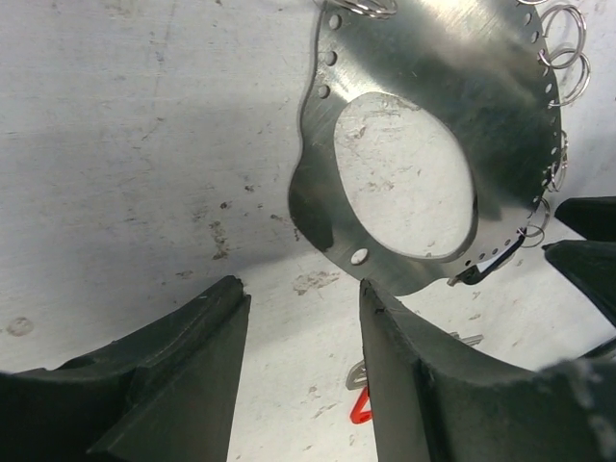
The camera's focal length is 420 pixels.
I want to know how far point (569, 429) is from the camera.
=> The camera is 3.0 cm from point (569, 429).
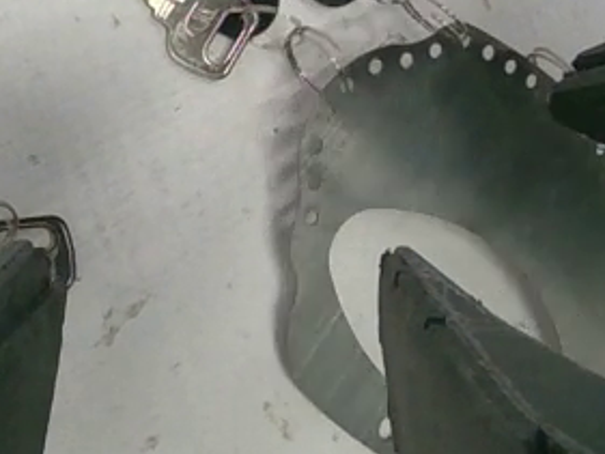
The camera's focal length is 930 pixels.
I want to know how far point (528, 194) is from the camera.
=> The camera is 30.1 cm from point (528, 194).
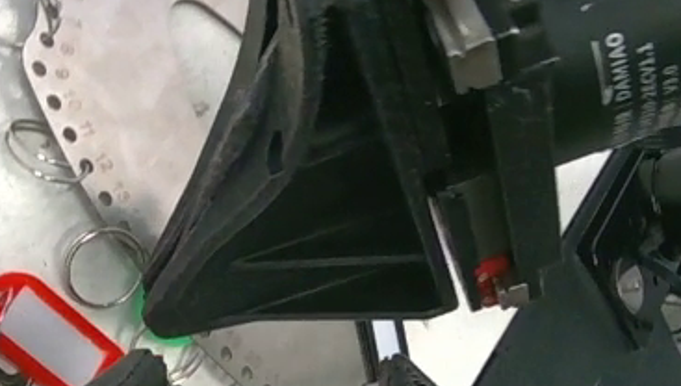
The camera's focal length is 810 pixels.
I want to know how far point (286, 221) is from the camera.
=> The camera is 17.6 cm from point (286, 221).
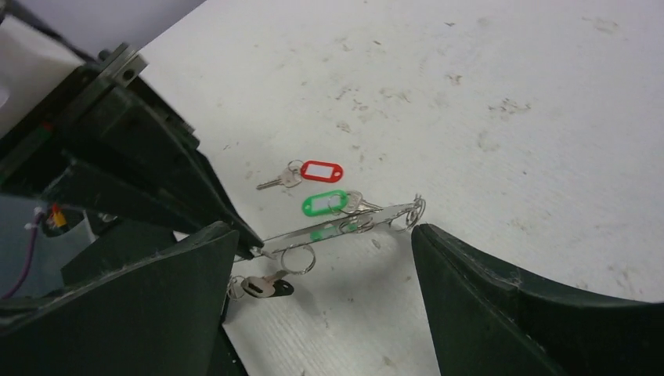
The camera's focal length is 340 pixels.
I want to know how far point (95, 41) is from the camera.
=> The camera is 61.7 cm from point (95, 41).
